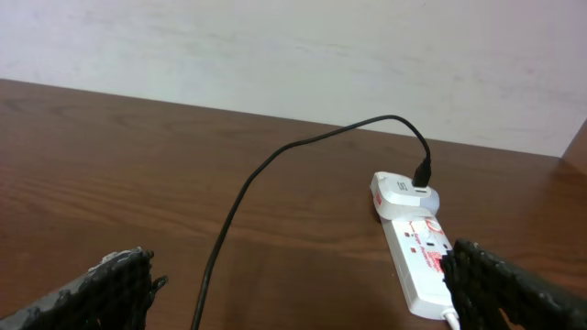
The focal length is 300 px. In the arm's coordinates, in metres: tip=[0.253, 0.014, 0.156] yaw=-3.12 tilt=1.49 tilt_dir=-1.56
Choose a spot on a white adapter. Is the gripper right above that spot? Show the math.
White adapter: at (406, 203)
Spot straight below the gripper: below the picture
Error right in the picture ~ 0.142 m
Error up in the picture ~ 0.203 m
Picture right, in the arm's axes = (cos(yaw), sin(yaw)) = (cos(-3.12), sin(-3.12)) = (-1.000, -0.022)
Picture up, in the arm's axes = (-sin(yaw), cos(yaw)) = (0.022, -1.000)
Move = error right * picture right + error up * picture up = 0.142 * (-1.000, -0.022) + 0.203 * (0.022, -1.000) = (-0.138, -0.206) m
New position = tip + move = (0.253, 0.014) + (-0.138, -0.206) = (0.115, -0.192) m
Length of the move = sqrt((-0.138)**2 + (-0.206)**2) = 0.248 m
Lined up (within 0.02 m)? 0.248 >= 0.02, so no
